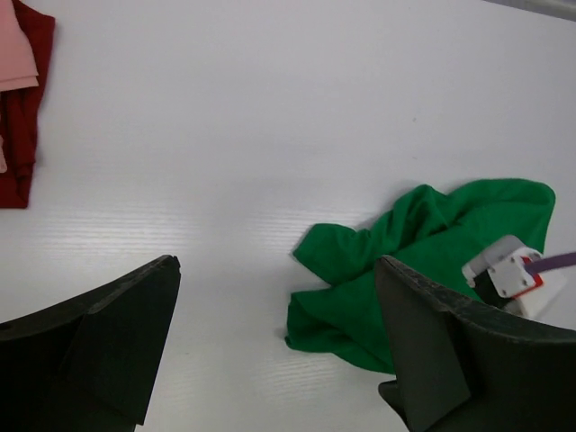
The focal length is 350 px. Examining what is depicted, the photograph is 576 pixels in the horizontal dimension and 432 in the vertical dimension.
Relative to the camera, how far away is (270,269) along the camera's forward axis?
374 millimetres

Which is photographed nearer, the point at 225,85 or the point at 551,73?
the point at 225,85

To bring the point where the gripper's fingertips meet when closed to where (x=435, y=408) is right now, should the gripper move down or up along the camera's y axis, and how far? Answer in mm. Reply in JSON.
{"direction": "down", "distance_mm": 32}

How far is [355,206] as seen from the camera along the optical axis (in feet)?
1.349

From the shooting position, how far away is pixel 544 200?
46.5 centimetres

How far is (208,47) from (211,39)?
1.1 centimetres

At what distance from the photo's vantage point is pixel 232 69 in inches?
15.17

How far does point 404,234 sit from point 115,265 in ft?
1.002

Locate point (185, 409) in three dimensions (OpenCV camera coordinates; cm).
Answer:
(-10.1, 18.1, 33.6)

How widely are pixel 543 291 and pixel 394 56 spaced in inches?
14.01

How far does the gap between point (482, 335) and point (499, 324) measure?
11mm

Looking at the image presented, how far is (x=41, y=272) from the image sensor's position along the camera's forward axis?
314 mm

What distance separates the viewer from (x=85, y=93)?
0.340 m

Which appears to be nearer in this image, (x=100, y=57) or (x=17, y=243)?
(x=17, y=243)

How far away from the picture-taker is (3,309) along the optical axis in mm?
303

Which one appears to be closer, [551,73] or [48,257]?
[48,257]

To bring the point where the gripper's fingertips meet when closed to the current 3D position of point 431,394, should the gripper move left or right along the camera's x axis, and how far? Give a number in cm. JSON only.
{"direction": "right", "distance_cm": 4.3}

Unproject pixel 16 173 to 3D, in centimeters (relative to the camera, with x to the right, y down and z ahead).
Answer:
(-24.0, -4.2, 30.6)

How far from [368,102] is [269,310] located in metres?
0.274

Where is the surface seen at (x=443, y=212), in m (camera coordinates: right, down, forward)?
(0.177, -0.010, 0.407)

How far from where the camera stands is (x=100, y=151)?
0.339 m

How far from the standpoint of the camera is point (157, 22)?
367mm

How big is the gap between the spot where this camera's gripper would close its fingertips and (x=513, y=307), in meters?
0.146

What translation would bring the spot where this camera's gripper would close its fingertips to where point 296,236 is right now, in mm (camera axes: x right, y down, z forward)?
(13, 0, 237)

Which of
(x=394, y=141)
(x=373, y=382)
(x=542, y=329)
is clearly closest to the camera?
(x=542, y=329)

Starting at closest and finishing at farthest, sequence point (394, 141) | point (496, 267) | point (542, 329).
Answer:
point (542, 329)
point (496, 267)
point (394, 141)

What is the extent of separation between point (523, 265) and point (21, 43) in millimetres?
422
